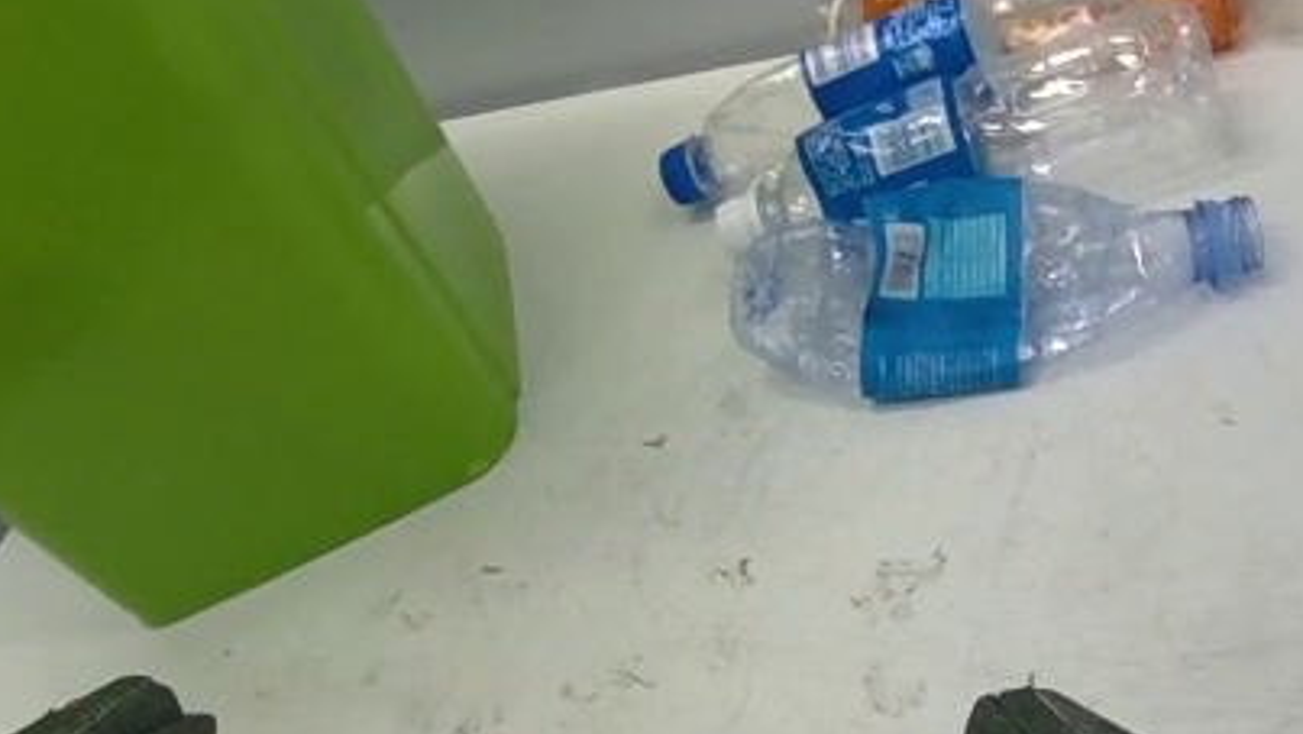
Okay, and how long is the bottle located at [916, 302]?

approximately 20.6 centimeters

What's the distance from my viewpoint to the bottle located at [916, 302]?

approximately 56.3 centimeters

